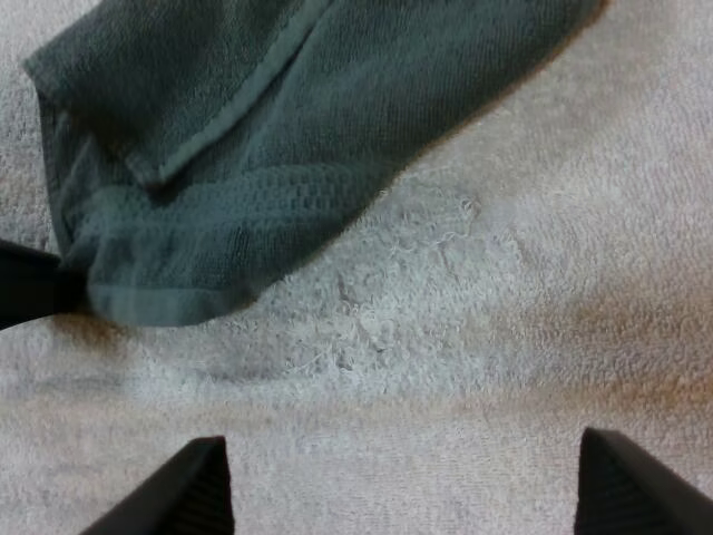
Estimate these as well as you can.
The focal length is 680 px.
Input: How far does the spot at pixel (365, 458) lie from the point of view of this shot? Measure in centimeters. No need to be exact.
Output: It's 26 cm away.
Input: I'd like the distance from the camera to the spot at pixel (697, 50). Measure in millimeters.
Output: It's roughly 239 mm from the lens.
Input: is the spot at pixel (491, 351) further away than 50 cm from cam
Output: nope
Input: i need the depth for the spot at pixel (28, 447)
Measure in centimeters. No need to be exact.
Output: About 33 cm.
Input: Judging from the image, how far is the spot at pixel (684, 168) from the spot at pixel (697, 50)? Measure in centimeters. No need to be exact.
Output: Roughly 4 cm.
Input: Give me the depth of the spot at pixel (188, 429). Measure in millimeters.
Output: Roughly 297 mm.
